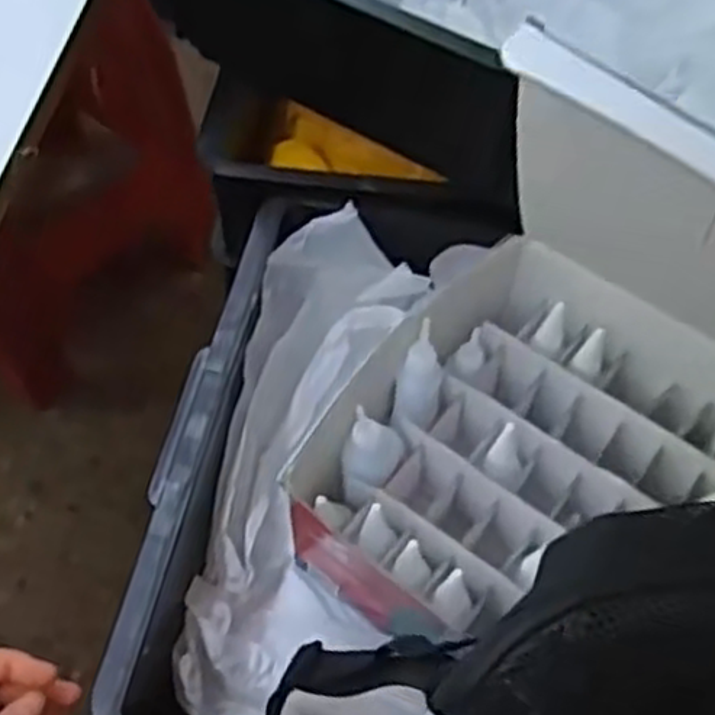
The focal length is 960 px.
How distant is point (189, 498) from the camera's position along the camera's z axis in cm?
49.8

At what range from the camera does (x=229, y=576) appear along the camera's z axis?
52.4 centimetres

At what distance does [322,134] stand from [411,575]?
1.121ft

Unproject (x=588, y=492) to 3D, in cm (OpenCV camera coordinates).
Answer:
(12.1, 7.4, 53.7)

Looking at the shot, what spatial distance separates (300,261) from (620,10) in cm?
25.7

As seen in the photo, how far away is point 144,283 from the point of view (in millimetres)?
1304

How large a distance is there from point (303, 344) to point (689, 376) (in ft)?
0.720

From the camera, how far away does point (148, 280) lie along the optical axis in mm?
1308

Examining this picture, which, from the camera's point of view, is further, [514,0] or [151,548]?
[514,0]

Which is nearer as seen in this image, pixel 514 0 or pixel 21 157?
pixel 21 157

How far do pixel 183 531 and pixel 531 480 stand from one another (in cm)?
20.7

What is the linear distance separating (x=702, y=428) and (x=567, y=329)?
9.3cm

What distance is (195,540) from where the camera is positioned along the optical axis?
1.683ft

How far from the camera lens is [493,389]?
599 mm

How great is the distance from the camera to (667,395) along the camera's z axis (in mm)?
585

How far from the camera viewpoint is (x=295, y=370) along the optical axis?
1.945 ft

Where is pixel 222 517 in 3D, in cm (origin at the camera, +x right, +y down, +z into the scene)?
(-7.6, 8.9, 52.4)

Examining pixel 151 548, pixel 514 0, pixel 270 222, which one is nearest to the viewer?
pixel 151 548

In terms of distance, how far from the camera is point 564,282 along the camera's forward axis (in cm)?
59.4

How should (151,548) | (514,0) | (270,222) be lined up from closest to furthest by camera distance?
1. (151,548)
2. (270,222)
3. (514,0)

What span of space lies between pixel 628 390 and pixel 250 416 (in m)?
0.224

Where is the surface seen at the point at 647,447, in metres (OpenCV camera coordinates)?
(0.155, 0.051, 0.551)
